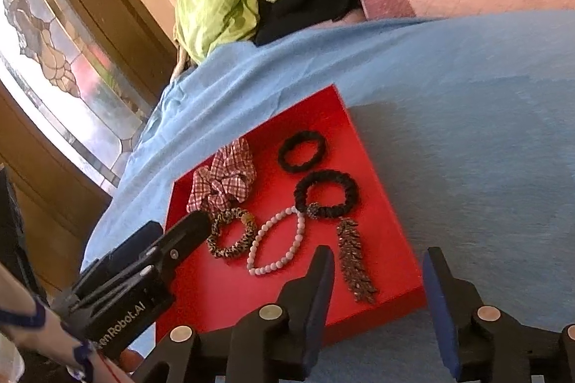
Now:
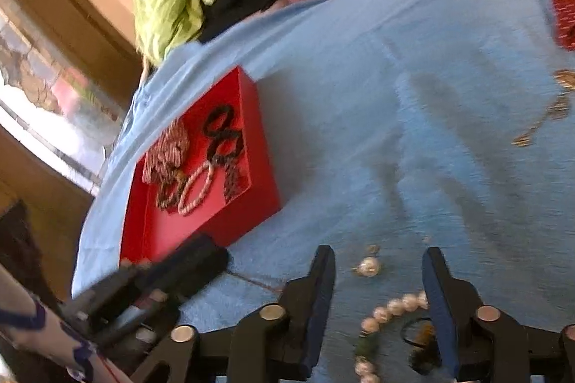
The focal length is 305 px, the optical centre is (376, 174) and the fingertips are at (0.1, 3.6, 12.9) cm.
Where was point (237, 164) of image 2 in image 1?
[355, 227]
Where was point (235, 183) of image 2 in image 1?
[357, 255]
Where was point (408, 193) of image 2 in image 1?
out of view
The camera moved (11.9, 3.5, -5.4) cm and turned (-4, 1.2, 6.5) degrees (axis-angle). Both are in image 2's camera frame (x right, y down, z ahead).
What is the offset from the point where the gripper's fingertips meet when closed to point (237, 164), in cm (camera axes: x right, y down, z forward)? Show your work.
Same point in image 1: (355, 227)
Lens distortion: too large to triangulate
Depth ~ 27.9 cm
Right of the camera ~ -13.7 cm
Down from the camera ~ -1.0 cm
Offset = (right, down, depth) - fingertips = (-13.7, -1.0, 27.9) - (0.1, 3.6, 12.9) = (-13.8, -4.6, 15.0) cm
Would the fingertips close on that exact spot? no
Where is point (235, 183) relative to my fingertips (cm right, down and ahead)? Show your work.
Same point in image 1: (357, 255)
Lens distortion: too large to triangulate
Depth ~ 26.1 cm
Right of the camera ~ -13.0 cm
Down from the camera ~ 0.8 cm
Offset = (right, down, depth) - fingertips = (-13.0, 0.8, 26.1) - (0.1, 3.6, 12.9) = (-13.1, -2.8, 13.2) cm
Would the fingertips close on that exact spot? no
